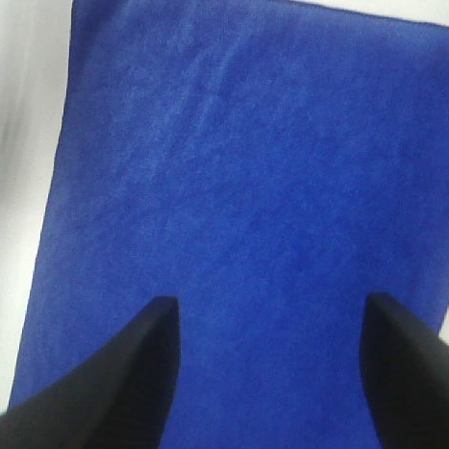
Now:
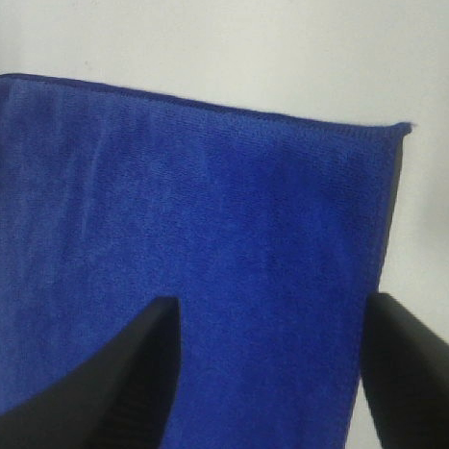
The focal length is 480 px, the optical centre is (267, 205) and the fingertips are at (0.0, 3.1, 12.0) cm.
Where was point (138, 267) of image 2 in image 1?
[259, 158]
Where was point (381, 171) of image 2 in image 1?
out of view
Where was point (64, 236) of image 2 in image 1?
[176, 132]
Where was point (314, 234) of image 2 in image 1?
out of view
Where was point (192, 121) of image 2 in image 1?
[347, 24]
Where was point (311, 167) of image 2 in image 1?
out of view
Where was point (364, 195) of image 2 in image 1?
out of view
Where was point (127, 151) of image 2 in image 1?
[264, 52]
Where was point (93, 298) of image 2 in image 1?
[201, 188]
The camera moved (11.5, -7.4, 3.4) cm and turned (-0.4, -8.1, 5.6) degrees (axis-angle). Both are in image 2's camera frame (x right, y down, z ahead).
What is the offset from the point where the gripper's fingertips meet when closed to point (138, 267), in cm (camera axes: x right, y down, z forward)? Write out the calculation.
Match in image 1: (259, 158)
Lens distortion: small
Without the rotation = (259, 158) rotated by (0.4, 8.1, -5.6) degrees = (322, 152)
Disparity in x = 322 - 138 = 184 px
Pixels from centre = 322 - 267 = 55 px
Depth = (focal length * move right - pixels from centre * move ahead) / disparity = (480 * 11.5 - 55 * 3.4) / 184 = (5520 - 187) / 184 = 5333 / 184 = 29.0 cm
Right of the camera = (x - centre x) * depth / focal length = (138 - 267) * 29.0 / 480 = -7.8 cm
Down from the camera = (y - centre y) * depth / focal length = (267 - 205) * 29.0 / 480 = 3.7 cm
Offset = (right, down, depth) - fingertips = (-7.8, 3.7, 29.0) - (0.0, 3.1, 12.0) = (-7.8, 0.6, 17.0) cm
Between the fingers? no
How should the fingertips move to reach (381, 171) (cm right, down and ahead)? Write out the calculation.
Match in image 1: out of view, so can't triangulate
Depth ≈ 19.9 cm
Right of the camera = (x - centre x) * depth / focal length = (381 - 267) * 19.9 / 480 = 4.7 cm
Down from the camera = (y - centre y) * depth / focal length = (171 - 205) * 19.9 / 480 = -1.4 cm
Offset = (right, down, depth) - fingertips = (4.7, -1.4, 19.9) - (0.0, 3.1, 12.0) = (4.7, -4.5, 7.9) cm
Between the fingers? no
